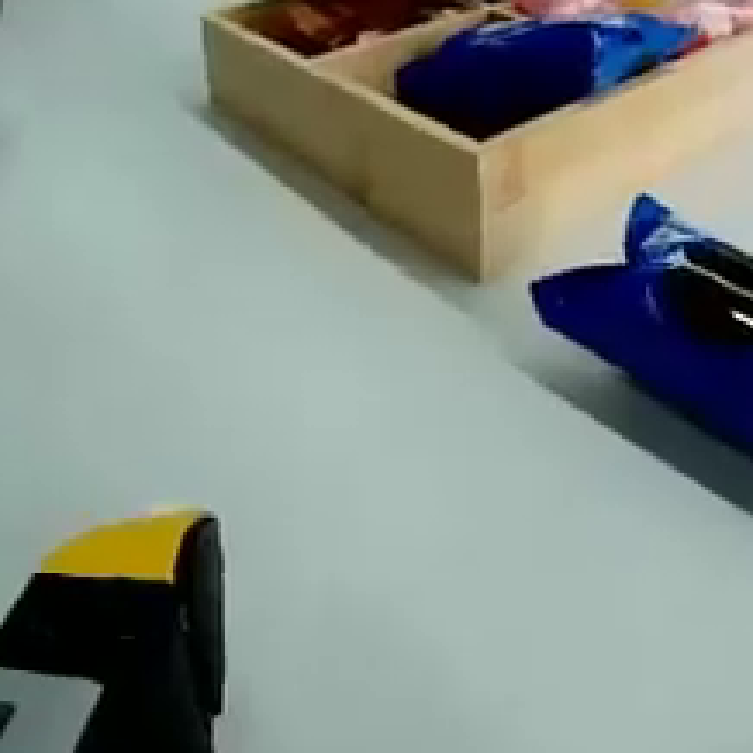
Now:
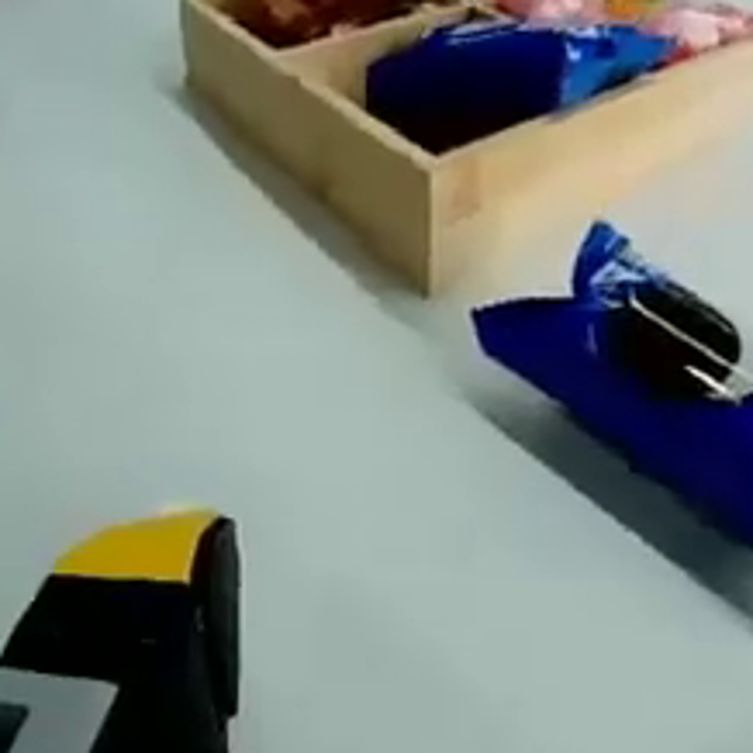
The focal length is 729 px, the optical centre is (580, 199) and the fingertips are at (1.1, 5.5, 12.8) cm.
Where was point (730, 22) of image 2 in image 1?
[742, 12]
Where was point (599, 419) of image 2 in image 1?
[659, 380]
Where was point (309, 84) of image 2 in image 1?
[345, 86]
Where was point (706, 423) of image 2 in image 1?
out of view
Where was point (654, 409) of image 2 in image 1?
[714, 361]
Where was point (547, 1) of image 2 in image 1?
[564, 1]
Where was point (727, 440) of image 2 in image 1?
out of view
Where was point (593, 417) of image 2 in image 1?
[653, 379]
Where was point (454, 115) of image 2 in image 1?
[489, 108]
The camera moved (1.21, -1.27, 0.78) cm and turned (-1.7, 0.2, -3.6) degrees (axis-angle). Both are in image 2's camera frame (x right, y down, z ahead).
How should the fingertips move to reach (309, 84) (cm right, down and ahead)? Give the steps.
Match in image 1: (345, 86)
Lens distortion: too large to triangulate
Estimated depth ≈ 23.4 cm
Right of the camera ≈ -9.2 cm
Down from the camera ≈ -3.9 cm
Offset = (right, down, depth) - fingertips = (-9.2, -3.9, 23.4) - (1.1, 5.5, 12.8) = (-10.3, -9.4, 10.6) cm
Between the fingers? no
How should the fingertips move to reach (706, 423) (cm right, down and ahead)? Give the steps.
Match in image 1: out of view, so can't triangulate
Estimated depth ≈ 15.0 cm
Right of the camera ≈ 2.7 cm
Down from the camera ≈ 4.8 cm
Offset = (right, down, depth) - fingertips = (2.7, 4.8, 15.0) - (1.1, 5.5, 12.8) = (1.6, -0.7, 2.2) cm
Between the fingers? no
